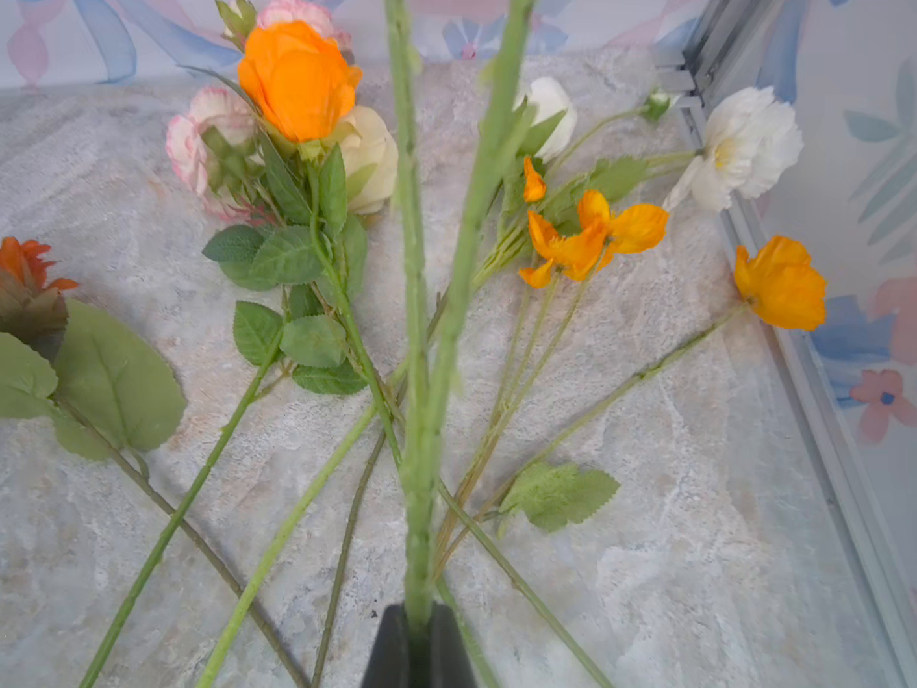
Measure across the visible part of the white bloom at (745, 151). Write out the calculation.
Actual size ≈ 8.0 cm
Opposite edges: (715, 209), (774, 98)
Apparent size = √((774 - 715)² + (209 - 98)²) = 126 px
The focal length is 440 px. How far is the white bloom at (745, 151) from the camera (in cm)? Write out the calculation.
Depth = focal length × actual size / apparent size = 440 × 8.0 / 126 = 27.9 cm
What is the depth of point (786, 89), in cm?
31.4
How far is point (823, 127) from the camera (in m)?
0.292
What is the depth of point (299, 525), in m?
0.254
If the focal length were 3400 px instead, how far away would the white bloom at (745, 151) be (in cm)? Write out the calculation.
Depth = focal length × actual size / apparent size = 3400 × 8.0 / 126 = 215.9 cm
